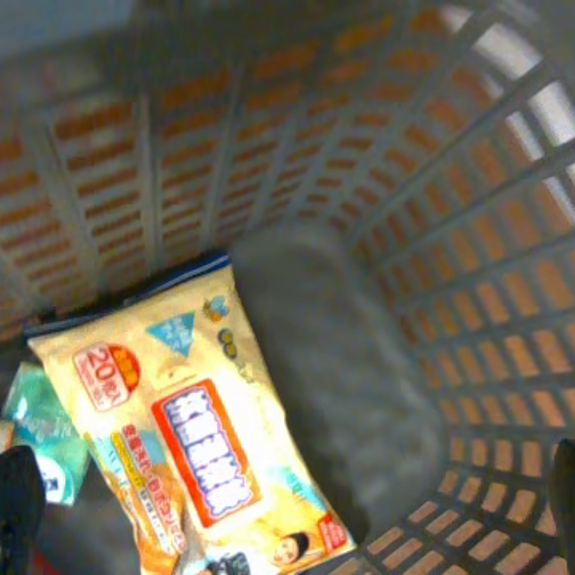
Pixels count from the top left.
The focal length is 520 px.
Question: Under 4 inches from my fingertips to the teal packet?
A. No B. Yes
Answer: A. No

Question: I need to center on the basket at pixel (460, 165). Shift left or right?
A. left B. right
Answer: B. right

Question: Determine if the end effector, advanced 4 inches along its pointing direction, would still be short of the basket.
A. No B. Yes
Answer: B. Yes

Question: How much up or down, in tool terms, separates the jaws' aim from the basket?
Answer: 0.4 inches up

